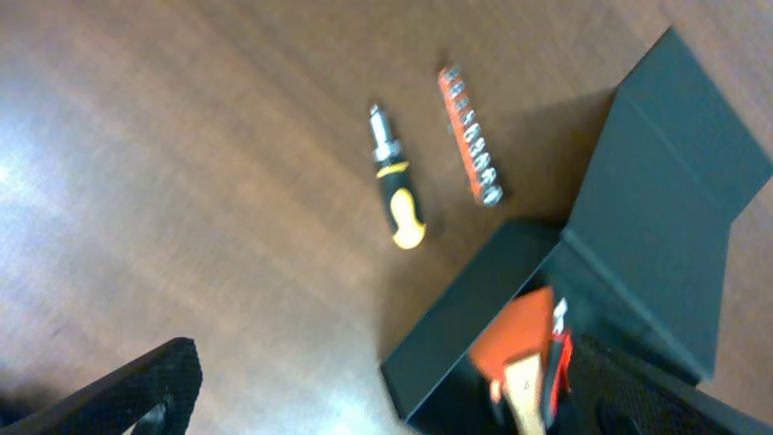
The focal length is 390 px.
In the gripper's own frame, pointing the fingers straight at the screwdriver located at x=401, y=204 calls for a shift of 0.5in to the right and 2.2in down.
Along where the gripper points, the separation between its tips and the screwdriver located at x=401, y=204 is 8.5in.
